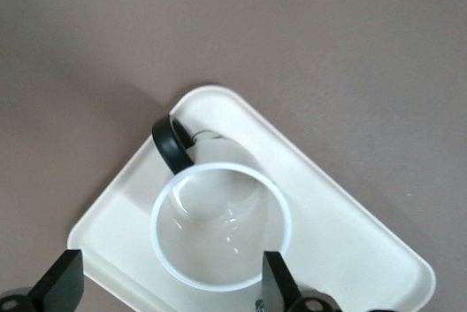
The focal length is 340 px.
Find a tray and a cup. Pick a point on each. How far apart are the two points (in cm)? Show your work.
Tray: pixel (343, 254), depth ≈ 32.5 cm
Cup: pixel (219, 214), depth ≈ 31.4 cm
Difference across the image ≈ 12.6 cm
Depth difference = 32.5 - 31.4 = 1.1 cm
Distance = √(difference across the image² + depth difference²) = √(12.6² + 1.1²) = 12.6 cm
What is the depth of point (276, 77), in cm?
28.9
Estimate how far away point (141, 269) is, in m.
0.33
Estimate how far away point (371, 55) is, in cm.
28.4
